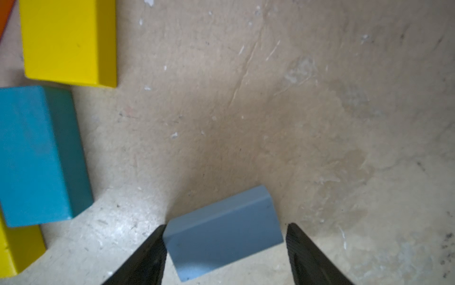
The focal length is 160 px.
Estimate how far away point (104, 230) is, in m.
0.094
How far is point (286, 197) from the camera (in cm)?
10.2
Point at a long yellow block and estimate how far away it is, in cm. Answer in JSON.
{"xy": [68, 30], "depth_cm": 6.7}
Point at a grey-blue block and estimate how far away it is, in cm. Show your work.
Position in the image: (231, 229)
Opposite edges: (169, 254), (275, 211)
Size in the image = √((275 − 169)² + (254 − 211)²) = 114 px
Actual size ≈ 6.0 cm
Depth = focal length × actual size / size in the image = 160 × 6.0 / 114 = 8.4 cm
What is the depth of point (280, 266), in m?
0.108
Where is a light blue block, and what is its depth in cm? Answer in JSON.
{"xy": [45, 183], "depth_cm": 7.3}
